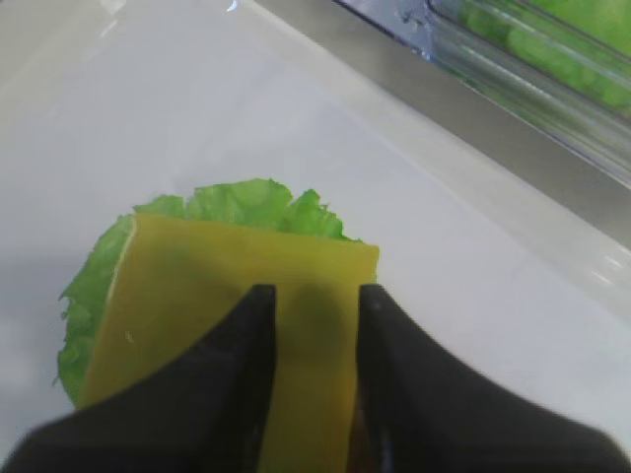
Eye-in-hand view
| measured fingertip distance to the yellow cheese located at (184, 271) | 37 mm. |
